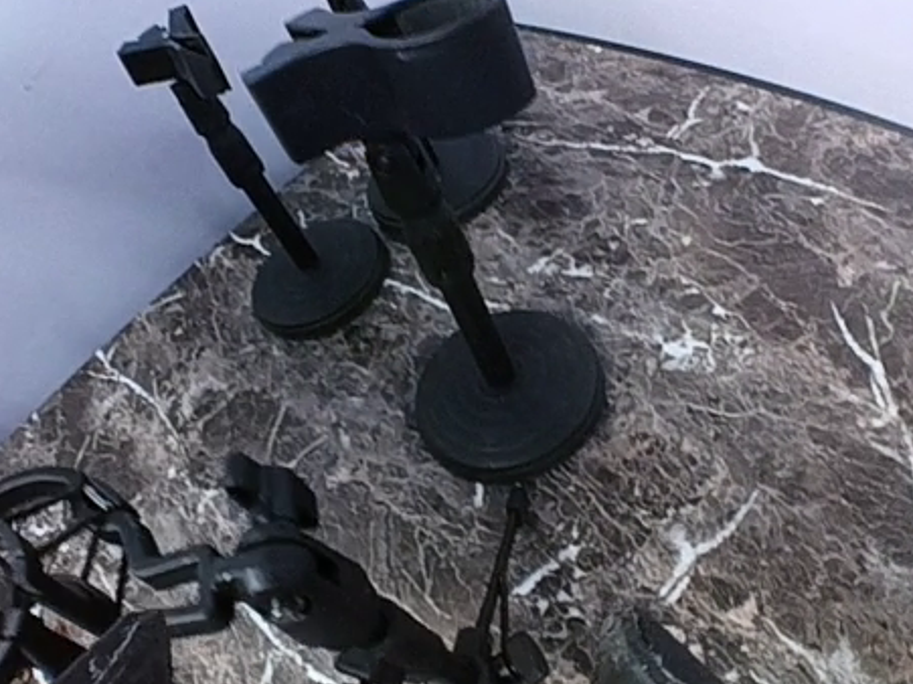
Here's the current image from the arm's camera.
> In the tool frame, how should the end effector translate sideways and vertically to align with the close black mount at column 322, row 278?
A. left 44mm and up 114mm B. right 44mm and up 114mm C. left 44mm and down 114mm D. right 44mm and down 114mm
C
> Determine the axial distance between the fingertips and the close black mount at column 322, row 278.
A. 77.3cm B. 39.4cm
B
